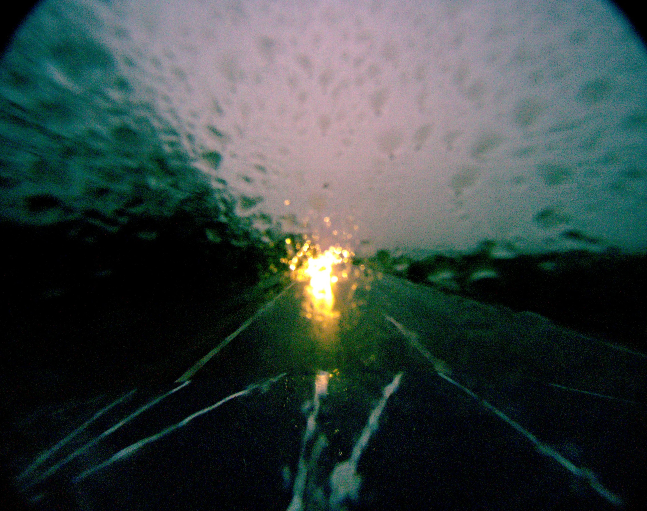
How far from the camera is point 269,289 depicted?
12.7 meters

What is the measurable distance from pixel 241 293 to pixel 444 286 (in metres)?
11.0

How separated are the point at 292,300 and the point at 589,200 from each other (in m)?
8.11

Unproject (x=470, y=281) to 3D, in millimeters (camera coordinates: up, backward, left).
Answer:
(-1878, -18514, -11842)

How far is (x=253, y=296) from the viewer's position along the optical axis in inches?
435

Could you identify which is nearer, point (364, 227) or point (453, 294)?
point (364, 227)

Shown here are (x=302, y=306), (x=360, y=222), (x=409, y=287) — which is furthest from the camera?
(x=409, y=287)

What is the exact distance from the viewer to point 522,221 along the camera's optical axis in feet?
6.73

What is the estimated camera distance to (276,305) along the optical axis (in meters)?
8.13

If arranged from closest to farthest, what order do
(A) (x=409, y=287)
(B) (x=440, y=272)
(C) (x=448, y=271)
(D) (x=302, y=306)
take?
1. (D) (x=302, y=306)
2. (A) (x=409, y=287)
3. (B) (x=440, y=272)
4. (C) (x=448, y=271)

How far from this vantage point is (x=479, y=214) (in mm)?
2198

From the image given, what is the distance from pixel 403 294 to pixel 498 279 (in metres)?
14.7

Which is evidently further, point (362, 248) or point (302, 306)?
point (302, 306)

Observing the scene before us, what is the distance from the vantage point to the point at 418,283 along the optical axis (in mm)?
14336

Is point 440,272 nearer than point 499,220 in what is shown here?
No

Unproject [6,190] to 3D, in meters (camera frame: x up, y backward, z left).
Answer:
(2.35, -7.93, 11.13)

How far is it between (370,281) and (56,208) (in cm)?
1543

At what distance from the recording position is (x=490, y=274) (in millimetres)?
22584

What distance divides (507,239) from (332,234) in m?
1.76

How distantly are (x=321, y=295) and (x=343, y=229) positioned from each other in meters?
7.30

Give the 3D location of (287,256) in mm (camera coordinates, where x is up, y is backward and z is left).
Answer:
(304, -43581, 7083)

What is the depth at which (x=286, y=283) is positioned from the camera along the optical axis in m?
15.3

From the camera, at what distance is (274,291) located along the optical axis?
1216cm
